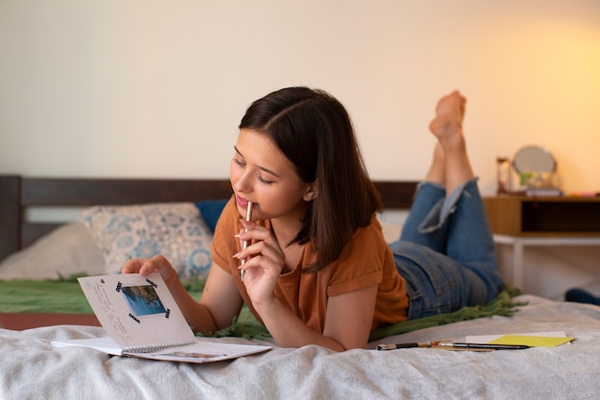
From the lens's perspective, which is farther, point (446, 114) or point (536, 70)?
point (536, 70)

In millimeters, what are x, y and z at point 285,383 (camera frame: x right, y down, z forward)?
(-20, 250, 1023)

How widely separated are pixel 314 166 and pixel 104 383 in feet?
1.72

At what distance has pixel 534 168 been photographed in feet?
11.1

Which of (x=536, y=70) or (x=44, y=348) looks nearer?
(x=44, y=348)

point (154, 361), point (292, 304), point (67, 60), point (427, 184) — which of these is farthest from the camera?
point (67, 60)

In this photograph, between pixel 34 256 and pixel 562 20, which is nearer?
pixel 34 256

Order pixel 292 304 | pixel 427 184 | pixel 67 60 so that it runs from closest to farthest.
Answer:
pixel 292 304 → pixel 427 184 → pixel 67 60

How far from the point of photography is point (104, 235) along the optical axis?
268 centimetres

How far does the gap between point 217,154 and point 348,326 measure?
1.95 meters

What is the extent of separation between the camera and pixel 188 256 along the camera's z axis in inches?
103

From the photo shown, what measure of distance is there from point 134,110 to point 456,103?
1368 millimetres

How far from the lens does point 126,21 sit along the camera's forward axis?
318 centimetres

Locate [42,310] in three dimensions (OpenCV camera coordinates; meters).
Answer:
(-0.64, 0.28, 1.87)

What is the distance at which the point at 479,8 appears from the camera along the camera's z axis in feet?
11.2

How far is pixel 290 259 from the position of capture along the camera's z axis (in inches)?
57.7

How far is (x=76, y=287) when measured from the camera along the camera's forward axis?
2.41 meters

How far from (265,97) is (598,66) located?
2642 millimetres

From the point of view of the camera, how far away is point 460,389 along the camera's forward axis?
104 centimetres

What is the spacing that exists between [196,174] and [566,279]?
179 cm

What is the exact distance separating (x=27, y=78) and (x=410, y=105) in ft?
5.43

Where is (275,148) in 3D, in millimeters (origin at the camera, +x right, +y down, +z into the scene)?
(-41, -87, 1269)

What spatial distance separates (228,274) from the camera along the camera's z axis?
1579 millimetres
